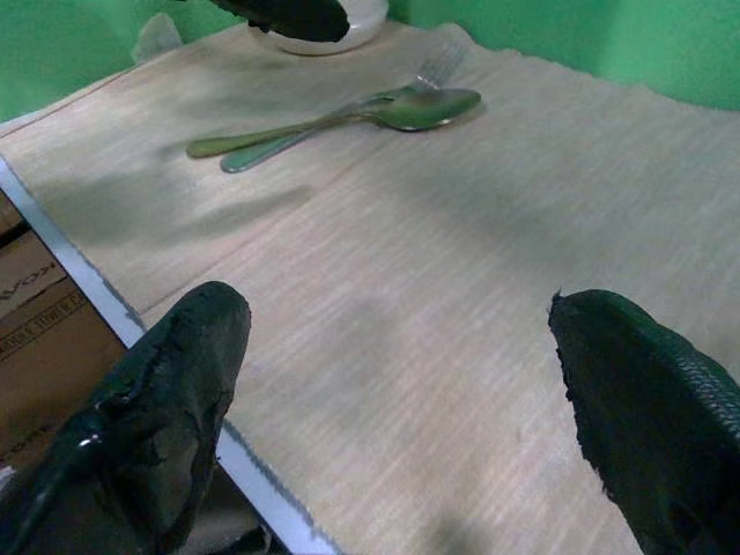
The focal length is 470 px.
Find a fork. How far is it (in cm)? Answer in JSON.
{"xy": [441, 64], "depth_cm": 35.4}
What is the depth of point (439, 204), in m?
0.25
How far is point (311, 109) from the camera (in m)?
0.33
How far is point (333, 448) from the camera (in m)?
0.17
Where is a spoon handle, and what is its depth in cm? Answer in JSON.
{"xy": [204, 147], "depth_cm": 30.5}
